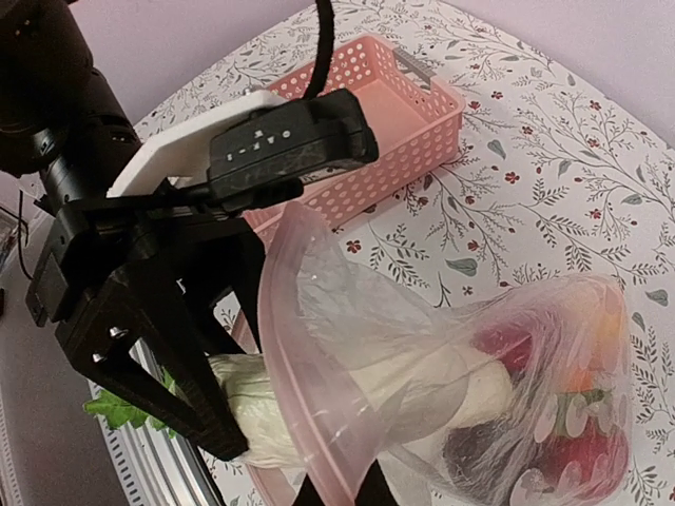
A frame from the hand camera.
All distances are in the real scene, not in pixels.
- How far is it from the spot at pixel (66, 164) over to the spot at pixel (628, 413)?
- They're about 456 mm apart.
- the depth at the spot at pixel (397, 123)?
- I'd estimate 451 mm.
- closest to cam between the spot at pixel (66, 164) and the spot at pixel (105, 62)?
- The spot at pixel (66, 164), by the look of it.
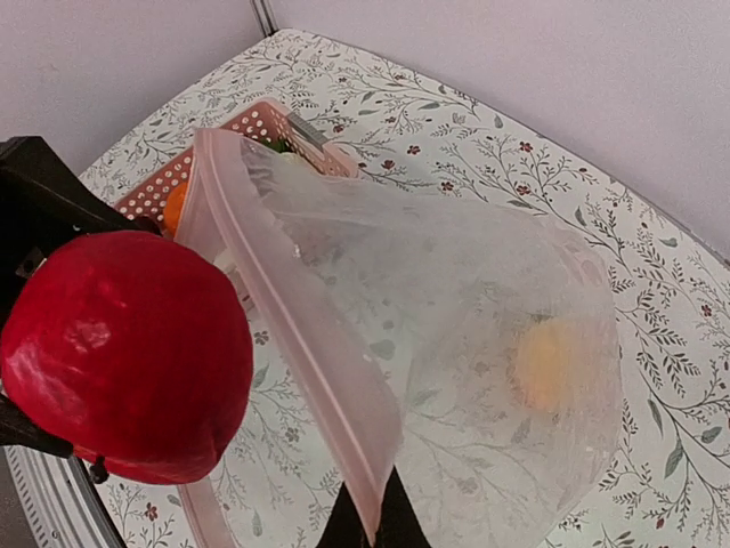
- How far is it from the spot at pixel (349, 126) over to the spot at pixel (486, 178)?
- They're about 207 mm apart.
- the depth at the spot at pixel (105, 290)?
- I'd estimate 70 mm.
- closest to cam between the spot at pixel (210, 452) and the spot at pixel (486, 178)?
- The spot at pixel (210, 452), by the look of it.
